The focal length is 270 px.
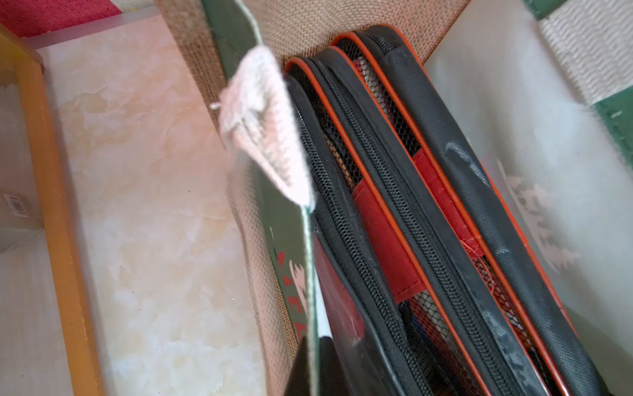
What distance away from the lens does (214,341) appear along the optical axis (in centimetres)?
26.8

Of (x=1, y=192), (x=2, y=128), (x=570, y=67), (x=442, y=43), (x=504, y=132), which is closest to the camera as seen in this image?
(x=570, y=67)

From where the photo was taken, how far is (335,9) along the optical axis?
124 mm

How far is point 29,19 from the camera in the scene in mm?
317

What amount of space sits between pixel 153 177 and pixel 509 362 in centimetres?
32.4

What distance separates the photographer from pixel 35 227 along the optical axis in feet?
0.816

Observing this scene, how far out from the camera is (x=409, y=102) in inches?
4.93

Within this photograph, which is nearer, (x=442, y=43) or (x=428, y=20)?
(x=428, y=20)

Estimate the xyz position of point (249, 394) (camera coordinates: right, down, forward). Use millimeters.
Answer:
(-63, 175, 262)

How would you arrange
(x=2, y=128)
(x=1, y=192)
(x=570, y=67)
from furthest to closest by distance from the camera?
(x=2, y=128)
(x=1, y=192)
(x=570, y=67)

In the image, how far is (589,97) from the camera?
0.107 meters

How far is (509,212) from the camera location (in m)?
0.121

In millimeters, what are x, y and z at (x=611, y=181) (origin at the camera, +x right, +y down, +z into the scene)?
(121, -7, 111)

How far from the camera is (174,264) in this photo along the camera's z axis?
0.279 metres

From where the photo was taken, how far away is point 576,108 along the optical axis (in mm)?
113

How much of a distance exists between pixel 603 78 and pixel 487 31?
5.8 cm

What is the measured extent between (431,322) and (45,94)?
1.408 feet

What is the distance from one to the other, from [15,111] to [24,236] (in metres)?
0.145

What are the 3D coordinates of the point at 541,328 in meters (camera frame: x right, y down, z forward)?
(0.093, 0.050, 0.112)

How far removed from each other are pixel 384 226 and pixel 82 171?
1.077 feet

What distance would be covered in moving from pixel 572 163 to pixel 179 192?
31.3 cm

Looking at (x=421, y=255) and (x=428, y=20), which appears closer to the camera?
(x=421, y=255)

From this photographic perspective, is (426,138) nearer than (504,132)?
Yes
